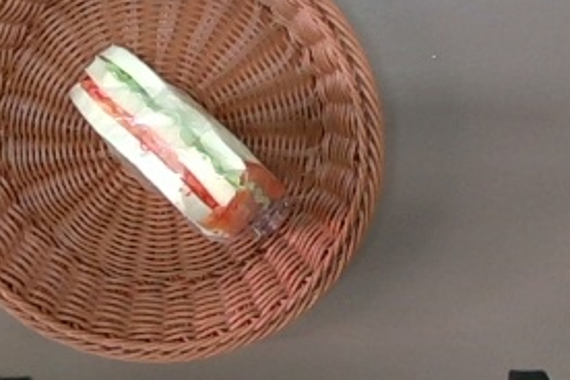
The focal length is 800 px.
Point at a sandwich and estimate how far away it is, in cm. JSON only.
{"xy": [174, 147], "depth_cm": 46.0}
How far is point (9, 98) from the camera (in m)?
0.54
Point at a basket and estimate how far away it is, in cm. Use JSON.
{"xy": [9, 226], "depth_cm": 54.1}
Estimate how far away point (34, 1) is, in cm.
51.8
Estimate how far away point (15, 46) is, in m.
0.53
